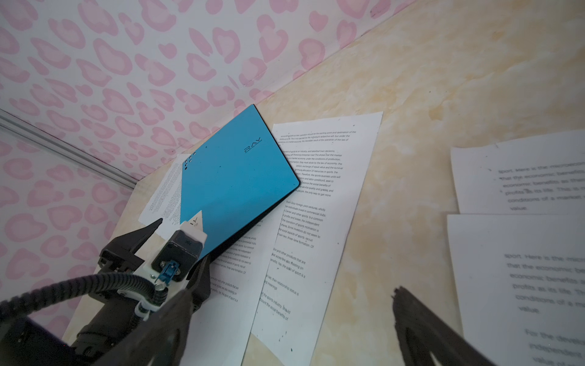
Q: Is the folder at x=234, y=187 too far for the gripper's fingertips, given they can travel 0.5 m at most? (yes/no)
A: no
Q: is the gripper right of the file at x=304, y=228? (yes/no)
A: no
